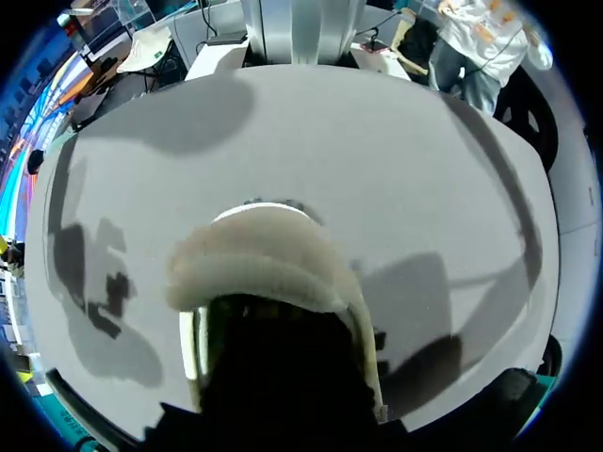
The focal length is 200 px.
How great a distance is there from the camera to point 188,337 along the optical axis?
0.231ft

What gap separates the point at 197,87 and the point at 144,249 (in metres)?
0.216

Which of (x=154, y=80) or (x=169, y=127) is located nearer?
(x=169, y=127)

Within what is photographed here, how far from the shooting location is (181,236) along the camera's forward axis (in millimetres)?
157

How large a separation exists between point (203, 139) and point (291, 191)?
11.0 centimetres

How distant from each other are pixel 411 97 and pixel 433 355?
1.047 ft

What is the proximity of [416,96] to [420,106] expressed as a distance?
0.024 metres

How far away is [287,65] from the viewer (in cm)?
20.8

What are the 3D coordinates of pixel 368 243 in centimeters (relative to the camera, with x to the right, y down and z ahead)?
(6.2, 1.6, 15.7)

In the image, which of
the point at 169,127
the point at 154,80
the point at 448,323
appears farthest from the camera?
the point at 154,80

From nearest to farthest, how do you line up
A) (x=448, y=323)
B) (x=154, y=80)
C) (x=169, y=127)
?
(x=448, y=323) < (x=169, y=127) < (x=154, y=80)

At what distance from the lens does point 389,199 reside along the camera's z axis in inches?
6.52

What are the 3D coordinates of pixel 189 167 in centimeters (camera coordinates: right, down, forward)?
(-10.1, -5.6, 17.2)

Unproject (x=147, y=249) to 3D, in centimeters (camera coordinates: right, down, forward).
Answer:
(-14.0, 2.4, 15.3)

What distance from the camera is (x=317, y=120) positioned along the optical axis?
0.604 feet

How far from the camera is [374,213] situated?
0.163 m

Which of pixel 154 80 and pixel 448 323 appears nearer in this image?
pixel 448 323

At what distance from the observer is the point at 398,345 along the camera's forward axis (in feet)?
0.446

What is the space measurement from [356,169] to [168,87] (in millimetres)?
297

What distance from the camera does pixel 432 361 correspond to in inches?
5.10

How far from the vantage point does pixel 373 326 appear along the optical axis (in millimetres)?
141

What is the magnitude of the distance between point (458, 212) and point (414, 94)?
0.583 ft

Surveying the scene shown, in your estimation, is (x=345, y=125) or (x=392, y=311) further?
(x=345, y=125)
